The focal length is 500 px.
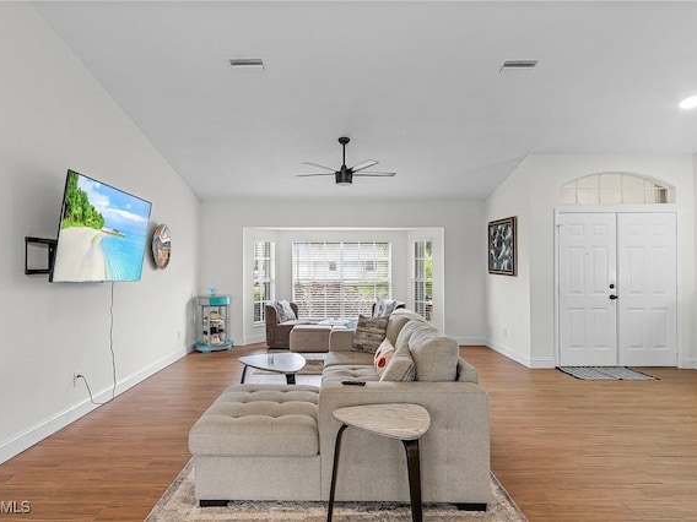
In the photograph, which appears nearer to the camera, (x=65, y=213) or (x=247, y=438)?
(x=247, y=438)

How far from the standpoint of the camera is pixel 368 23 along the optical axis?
381 cm

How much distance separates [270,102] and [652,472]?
4360 millimetres

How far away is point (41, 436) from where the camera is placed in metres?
3.66

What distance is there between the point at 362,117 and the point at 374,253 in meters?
4.53

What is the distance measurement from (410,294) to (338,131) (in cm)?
440

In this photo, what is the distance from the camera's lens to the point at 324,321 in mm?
8314

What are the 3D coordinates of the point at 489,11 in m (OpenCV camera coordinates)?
(1.03, -1.83, 3.68)

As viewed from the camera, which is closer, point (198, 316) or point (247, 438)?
point (247, 438)

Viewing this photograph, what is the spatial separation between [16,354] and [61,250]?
778 millimetres

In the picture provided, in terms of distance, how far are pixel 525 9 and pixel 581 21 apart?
50 cm

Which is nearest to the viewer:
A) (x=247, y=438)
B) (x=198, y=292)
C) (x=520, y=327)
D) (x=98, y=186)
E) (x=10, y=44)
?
(x=247, y=438)

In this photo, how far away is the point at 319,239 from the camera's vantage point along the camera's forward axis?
31.4 ft

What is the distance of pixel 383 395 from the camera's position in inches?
107

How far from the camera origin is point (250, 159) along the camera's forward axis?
641 cm

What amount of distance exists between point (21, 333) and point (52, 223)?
2.96ft

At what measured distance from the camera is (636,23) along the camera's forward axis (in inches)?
153

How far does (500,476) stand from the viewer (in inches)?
123

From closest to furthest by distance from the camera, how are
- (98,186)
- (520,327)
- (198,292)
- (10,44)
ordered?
(10,44)
(98,186)
(520,327)
(198,292)

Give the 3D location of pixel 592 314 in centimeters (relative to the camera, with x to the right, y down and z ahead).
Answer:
(311, 68, 645)

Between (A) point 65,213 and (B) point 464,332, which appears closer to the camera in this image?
(A) point 65,213

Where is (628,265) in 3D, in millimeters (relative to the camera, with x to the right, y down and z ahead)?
(3576, 55, 6448)

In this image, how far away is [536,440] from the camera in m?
3.74
